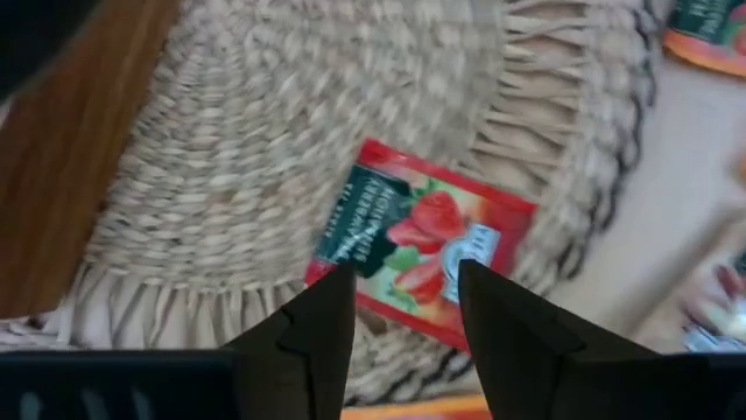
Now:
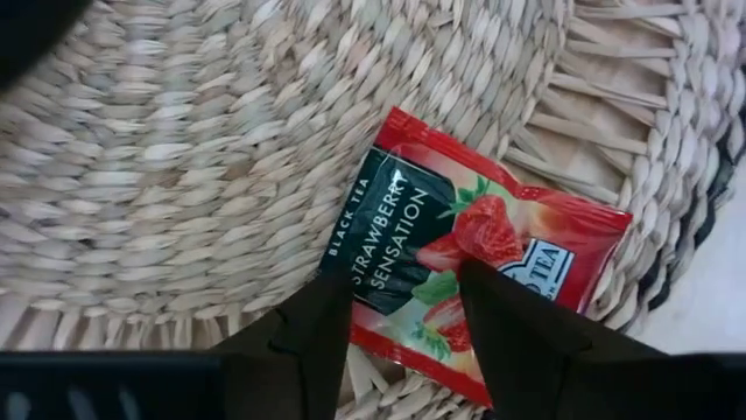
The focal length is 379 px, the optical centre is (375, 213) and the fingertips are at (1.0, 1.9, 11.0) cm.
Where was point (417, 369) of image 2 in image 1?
[392, 319]
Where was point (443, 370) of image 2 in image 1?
[411, 319]
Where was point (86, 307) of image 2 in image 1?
[176, 282]
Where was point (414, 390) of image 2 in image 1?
[392, 339]
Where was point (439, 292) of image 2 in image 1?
[405, 261]
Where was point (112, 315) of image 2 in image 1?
[191, 288]
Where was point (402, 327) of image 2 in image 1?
[378, 287]
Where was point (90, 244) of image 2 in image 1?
[177, 241]
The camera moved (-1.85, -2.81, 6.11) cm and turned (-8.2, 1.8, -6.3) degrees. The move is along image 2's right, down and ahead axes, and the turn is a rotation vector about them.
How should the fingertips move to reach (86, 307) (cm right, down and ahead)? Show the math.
In image 1: (176, 282)
Lens distortion: small
With the camera's turn undone = (176, 282) rotated by (8.2, -1.8, 6.3) degrees = (160, 205)
Shift in y = 205 − 307 = -102 px
Pixels from centre = 205 − 213 = -8 px
Depth = (focal length × move down − pixels from centre × move ahead) / shift = (379 × (-2.81) − (-8) × 6.11) / (-102) = (-1064.99 − (-48.88)) / (-102) = -1016.11 / (-102) = 10.0 cm
Right of the camera = (x − centre x) × depth / focal length = (86 − 375) × 10.0 / 379 = -7.6 cm
Down from the camera = (y − centre y) × depth / focal length = (307 − 213) × 10.0 / 379 = 2.5 cm
From the fingertips = (right, down, depth) − fingertips = (-7.6, 2.5, 10.0) − (1.0, 1.9, 11.0) = (-8.6, 0.6, -1.0) cm
Is that point where the fingertips would close? no
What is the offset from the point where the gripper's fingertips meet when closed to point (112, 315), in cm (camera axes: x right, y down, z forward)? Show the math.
In image 1: (191, 288)
Lens distortion: small
With the camera's turn undone = (191, 288) rotated by (8.2, -1.8, 6.3) degrees = (175, 212)
Shift in y = 212 − 315 = -103 px
Pixels from centre = 212 − 213 = -1 px
Depth = (focal length × move down − pixels from centre × move ahead) / shift = (379 × (-2.81) − (-1) × 6.11) / (-103) = (-1064.99 − (-6.11)) / (-103) = -1058.88 / (-103) = 10.3 cm
Right of the camera = (x − centre x) × depth / focal length = (112 − 375) × 10.3 / 379 = -7.1 cm
Down from the camera = (y − centre y) × depth / focal length = (315 − 213) × 10.3 / 379 = 2.8 cm
From the fingertips = (right, down, depth) − fingertips = (-7.1, 2.8, 10.3) − (1.0, 1.9, 11.0) = (-8.1, 0.9, -0.7) cm
Is that point where the fingertips would close? no
